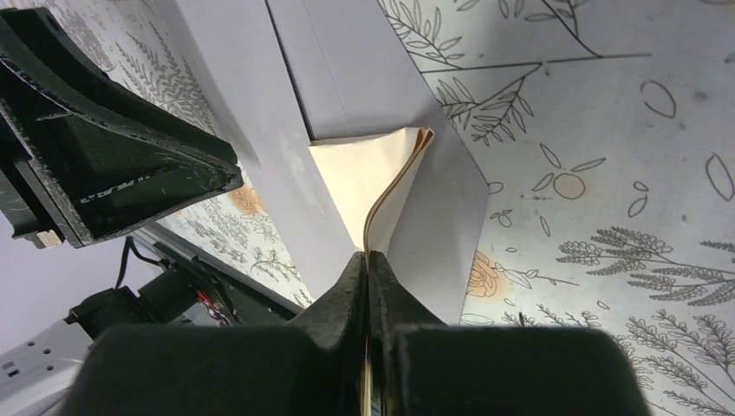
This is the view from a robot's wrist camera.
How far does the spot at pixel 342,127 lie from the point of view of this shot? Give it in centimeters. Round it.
17 cm.
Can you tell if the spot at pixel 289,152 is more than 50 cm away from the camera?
No.
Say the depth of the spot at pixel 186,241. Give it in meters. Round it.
The spot at pixel 186,241 sits about 0.47 m away.
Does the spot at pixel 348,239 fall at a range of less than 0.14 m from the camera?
No.
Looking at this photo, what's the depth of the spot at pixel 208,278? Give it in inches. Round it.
Maybe 19 in.
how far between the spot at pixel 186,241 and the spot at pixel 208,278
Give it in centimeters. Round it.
About 5 cm, straight-line.
